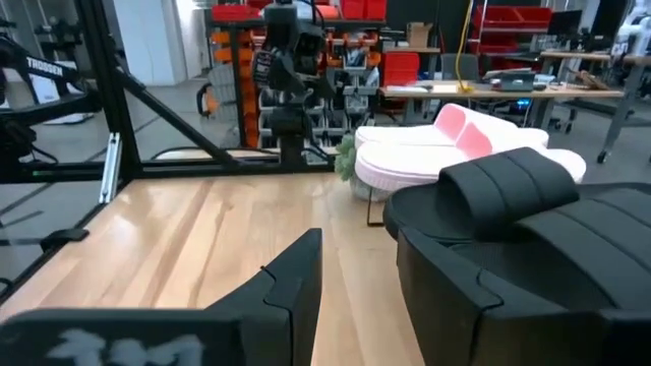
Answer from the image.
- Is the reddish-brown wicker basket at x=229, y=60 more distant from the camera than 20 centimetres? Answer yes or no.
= can't see any reddish-brown wicker basket
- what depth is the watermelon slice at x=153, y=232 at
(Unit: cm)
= watermelon slice not found
- How far back from the lens is the spot at x=392, y=79, in cm?
= 244
- camera to the spot at x=530, y=96 longer than camera to the pink slides at x=455, y=134? Answer yes or no.
= yes
- Find the distance between the spot at x=226, y=53 and the spot at x=187, y=217. (Unit: cm)
= 221
